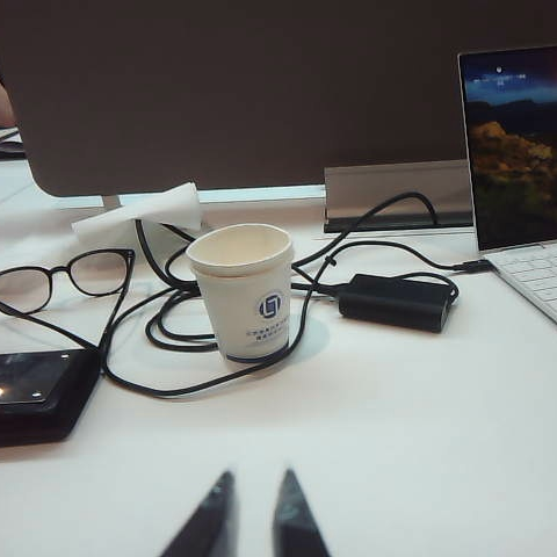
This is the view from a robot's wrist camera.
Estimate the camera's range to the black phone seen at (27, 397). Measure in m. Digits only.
0.346
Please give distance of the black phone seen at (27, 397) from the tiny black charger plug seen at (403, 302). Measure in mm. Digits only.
283
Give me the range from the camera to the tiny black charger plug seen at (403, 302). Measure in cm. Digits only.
43.6
